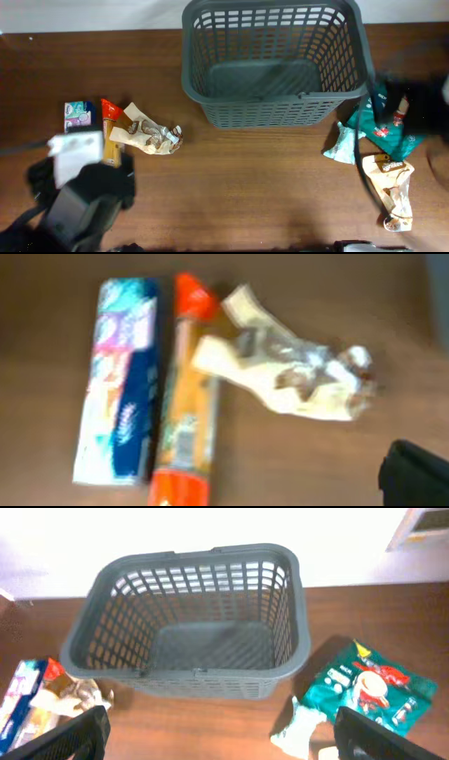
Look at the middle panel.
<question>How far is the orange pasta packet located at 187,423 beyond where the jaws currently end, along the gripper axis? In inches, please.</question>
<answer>11</answer>
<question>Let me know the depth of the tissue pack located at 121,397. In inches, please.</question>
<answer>19</answer>
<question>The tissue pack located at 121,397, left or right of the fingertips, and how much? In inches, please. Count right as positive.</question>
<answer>-3</answer>
